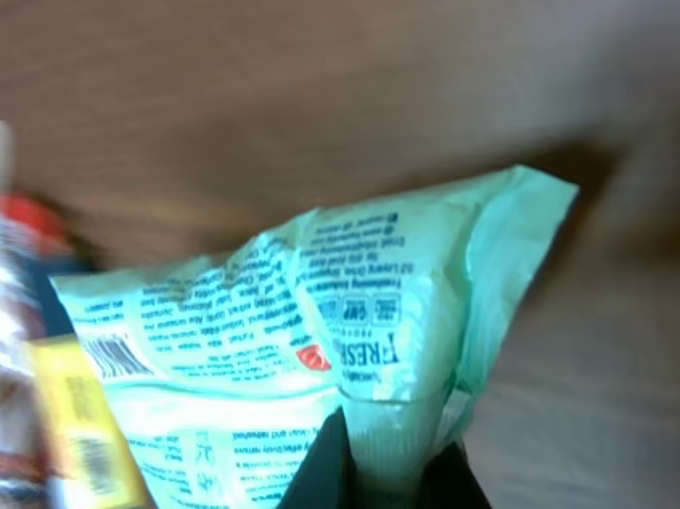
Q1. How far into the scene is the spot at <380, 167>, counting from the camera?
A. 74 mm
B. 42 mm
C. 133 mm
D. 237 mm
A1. C

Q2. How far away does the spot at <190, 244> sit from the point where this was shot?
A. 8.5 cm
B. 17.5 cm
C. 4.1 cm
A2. B

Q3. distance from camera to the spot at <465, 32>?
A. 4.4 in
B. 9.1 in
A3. A

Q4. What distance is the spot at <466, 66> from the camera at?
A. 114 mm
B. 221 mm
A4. A

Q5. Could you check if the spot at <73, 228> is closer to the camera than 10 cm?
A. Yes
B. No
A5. B

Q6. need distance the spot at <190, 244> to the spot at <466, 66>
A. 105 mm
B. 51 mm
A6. A

